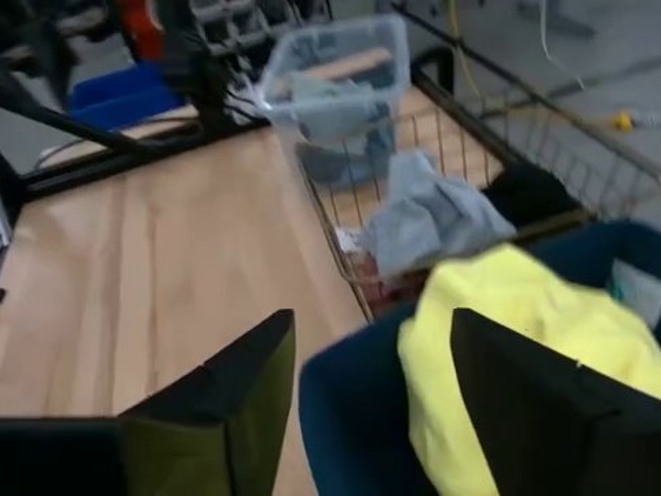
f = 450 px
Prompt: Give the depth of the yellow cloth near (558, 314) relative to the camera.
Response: About 253 mm

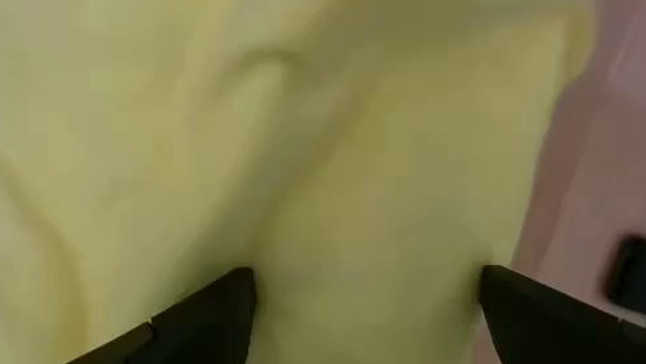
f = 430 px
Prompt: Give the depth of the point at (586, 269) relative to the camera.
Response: About 152 mm

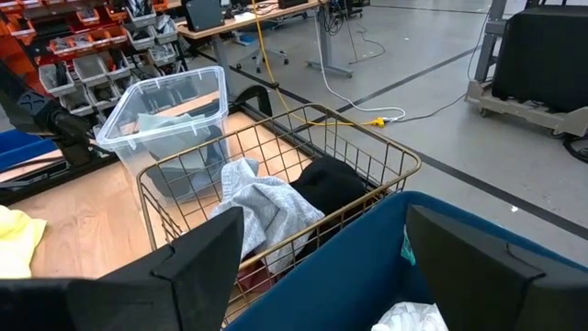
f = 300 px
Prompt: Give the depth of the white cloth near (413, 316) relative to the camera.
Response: About 265 mm

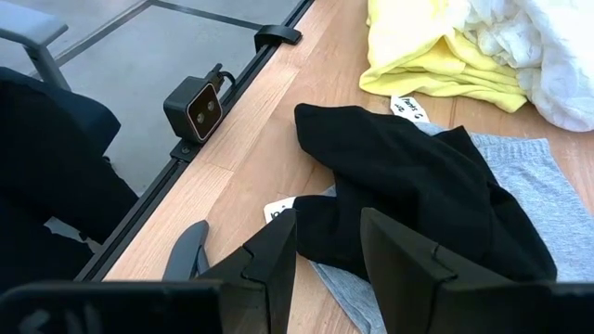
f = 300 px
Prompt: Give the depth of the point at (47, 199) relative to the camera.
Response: About 544 mm

